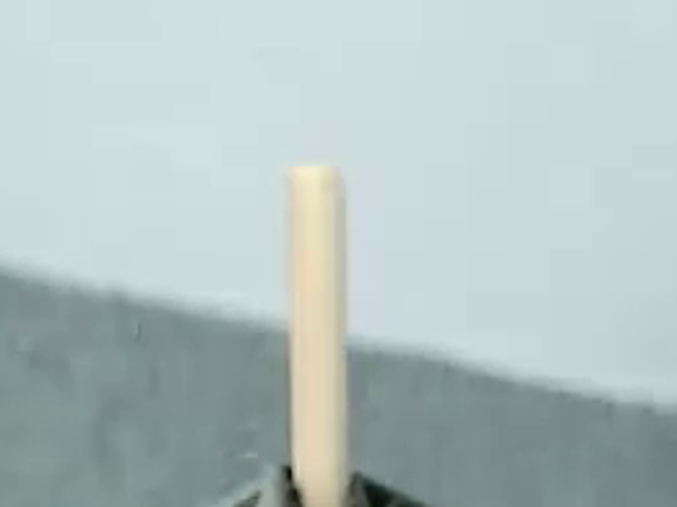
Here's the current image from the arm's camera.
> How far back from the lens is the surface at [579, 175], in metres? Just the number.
0.512
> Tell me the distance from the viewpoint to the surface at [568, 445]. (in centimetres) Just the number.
51.9
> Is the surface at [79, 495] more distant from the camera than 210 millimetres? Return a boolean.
True
